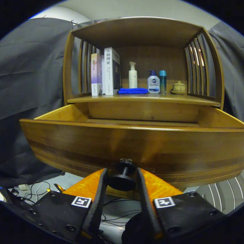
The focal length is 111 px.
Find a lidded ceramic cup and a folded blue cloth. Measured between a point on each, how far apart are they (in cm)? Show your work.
Lidded ceramic cup: at (179, 87), depth: about 48.9 cm
Folded blue cloth: at (133, 91), depth: about 48.5 cm
Gap across the image: about 24.4 cm
Depth gap = 48.9 - 48.5 = 0.4 cm
Total distance = sqrt(gap across the image^2 + depth gap^2) = sqrt(24.4^2 + 0.4^2) = 24.4 cm
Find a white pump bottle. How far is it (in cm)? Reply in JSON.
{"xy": [133, 76], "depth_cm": 50.9}
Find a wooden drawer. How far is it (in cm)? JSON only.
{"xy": [142, 146], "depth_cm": 13.5}
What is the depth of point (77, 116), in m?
0.41
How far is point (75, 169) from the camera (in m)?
0.19
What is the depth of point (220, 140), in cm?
11.0
